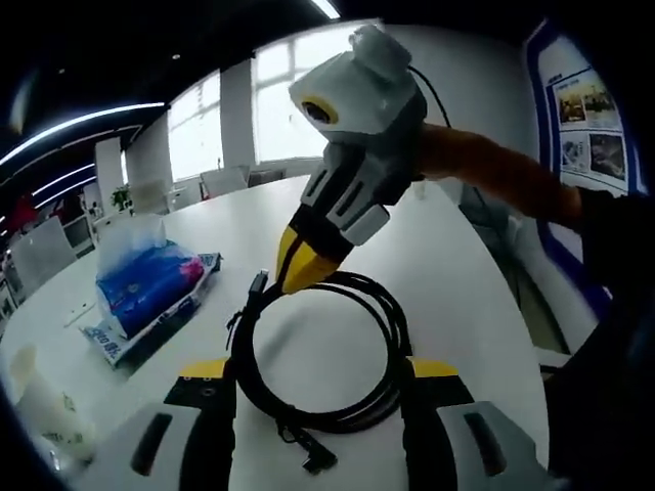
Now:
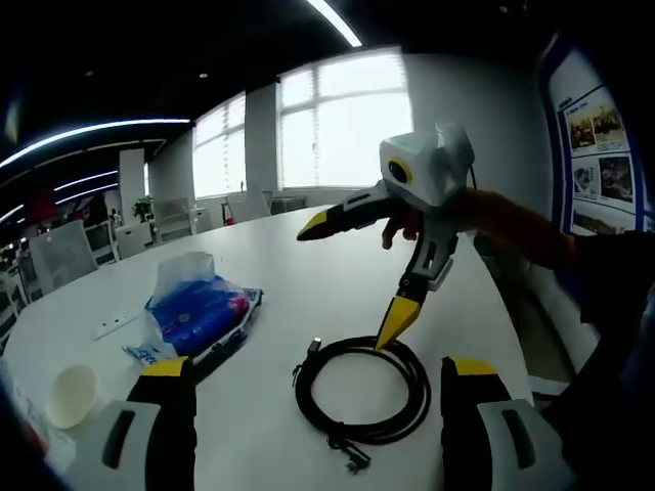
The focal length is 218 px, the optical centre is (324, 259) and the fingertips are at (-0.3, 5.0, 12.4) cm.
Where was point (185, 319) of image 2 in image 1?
[135, 289]
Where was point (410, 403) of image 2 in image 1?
[389, 378]
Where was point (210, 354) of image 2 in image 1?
[157, 325]
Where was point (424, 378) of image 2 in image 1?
[407, 347]
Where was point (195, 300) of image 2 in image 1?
[147, 268]
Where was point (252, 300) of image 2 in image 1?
[208, 265]
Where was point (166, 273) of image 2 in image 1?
[114, 242]
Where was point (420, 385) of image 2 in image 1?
[402, 355]
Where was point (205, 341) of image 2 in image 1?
[152, 311]
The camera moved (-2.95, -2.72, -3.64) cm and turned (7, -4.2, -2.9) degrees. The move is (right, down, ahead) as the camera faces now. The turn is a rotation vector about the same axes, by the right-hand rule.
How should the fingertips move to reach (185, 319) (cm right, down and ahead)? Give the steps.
Match in image 1: (135, 289)
Lens distortion: too large to triangulate
Estimated depth ≈ 20.5 cm
Right of the camera ≈ -15.8 cm
Down from the camera ≈ 6.8 cm
From the fingertips = (right, down, depth) - fingertips = (-15.8, 6.8, 20.5) - (-0.3, 5.0, 12.4) = (-15.5, 1.8, 8.1) cm
Between the fingers? no
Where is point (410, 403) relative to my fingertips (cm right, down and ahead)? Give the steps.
Match in image 1: (389, 378)
Lens distortion: too large to triangulate
Estimated depth ≈ 15.0 cm
Right of the camera ≈ 7.7 cm
Down from the camera ≈ 12.7 cm
From the fingertips = (right, down, depth) - fingertips = (7.7, 12.7, 15.0) - (-0.3, 5.0, 12.4) = (8.0, 7.7, 2.6) cm
Between the fingers? no
